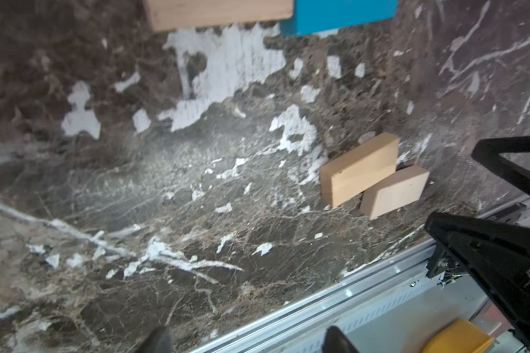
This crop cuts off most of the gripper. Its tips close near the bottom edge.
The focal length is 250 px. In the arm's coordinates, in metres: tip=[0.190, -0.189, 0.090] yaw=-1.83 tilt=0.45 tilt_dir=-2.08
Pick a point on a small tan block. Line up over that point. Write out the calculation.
Small tan block: at (364, 165)
Spot straight below the gripper: (193, 219)
Offset right in the picture ≈ 0.120 m
Offset up in the picture ≈ 0.017 m
Picture right, in the arm's axes = (cos(yaw), sin(yaw)) = (cos(-1.83), sin(-1.83)) = (-0.256, -0.967)
Picture up, in the arm's axes = (-sin(yaw), cos(yaw)) = (0.967, -0.256)
Move = offset right · picture right + offset up · picture up = 0.120 · (-0.256, -0.967) + 0.017 · (0.967, -0.256) = (-0.014, -0.120) m
New position = tip + move = (0.190, -0.189) + (-0.014, -0.120) = (0.176, -0.309) m
Distance to move = √((-0.014)² + (-0.120)²) = 0.121 m
Lined up before the move (within 0.02 m)? 0.121 ≥ 0.02, so no
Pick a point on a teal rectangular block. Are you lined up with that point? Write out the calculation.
Teal rectangular block: at (333, 3)
Spot straight below the gripper: (193, 219)
Offset right in the picture ≈ 0.071 m
Offset up in the picture ≈ 0.103 m
Picture right, in the arm's axes = (cos(yaw), sin(yaw)) = (cos(-1.83), sin(-1.83)) = (-0.256, -0.967)
Picture up, in the arm's axes = (-sin(yaw), cos(yaw)) = (0.967, -0.256)
Move = offset right · picture right + offset up · picture up = 0.071 · (-0.256, -0.967) + 0.103 · (0.967, -0.256) = (0.081, -0.095) m
New position = tip + move = (0.190, -0.189) + (0.081, -0.095) = (0.271, -0.284) m
Distance to move = √(0.081² + (-0.095)²) = 0.125 m
Lined up (within 0.02 m)? 0.125 ≥ 0.02, so no
